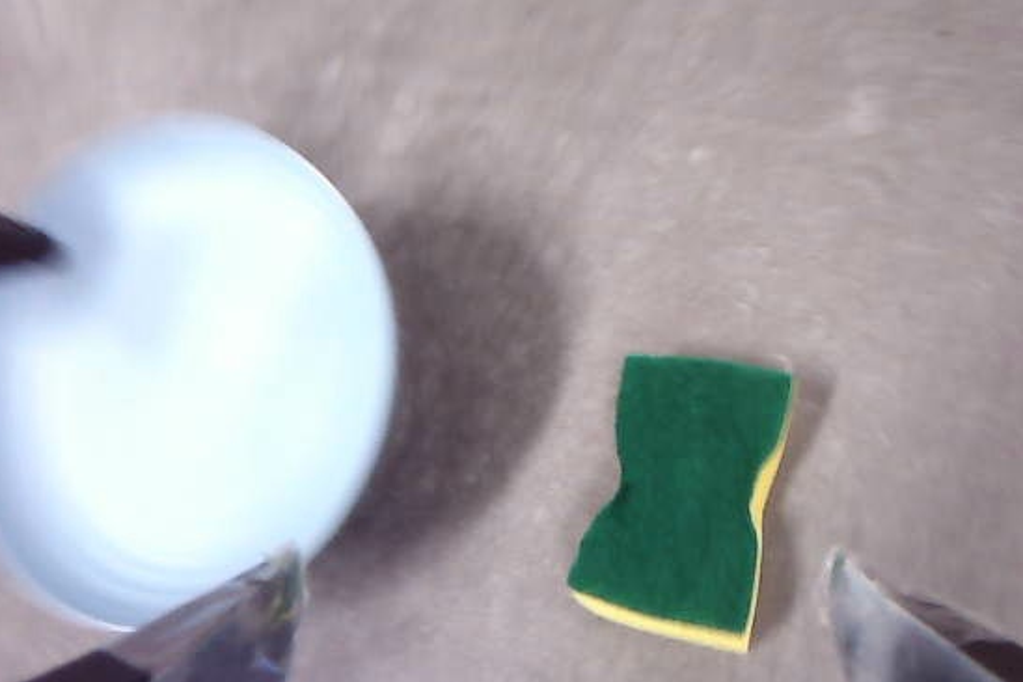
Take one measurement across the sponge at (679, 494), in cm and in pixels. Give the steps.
Actual size ≈ 10.5 cm
Endpoints: (655, 633), (704, 356)
Apparent size = sqrt((704 - 655)^2 + (633 - 356)^2) = 281 px
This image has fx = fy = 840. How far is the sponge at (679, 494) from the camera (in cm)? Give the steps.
Depth = focal length * actual size / apparent size = 840 * 10.5 / 281 = 31.4 cm
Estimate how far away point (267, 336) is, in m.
0.372
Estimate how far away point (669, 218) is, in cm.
39.7
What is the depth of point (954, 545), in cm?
30.2
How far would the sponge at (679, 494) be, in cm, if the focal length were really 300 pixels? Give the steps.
Depth = focal length * actual size / apparent size = 300 * 10.5 / 281 = 11.2 cm
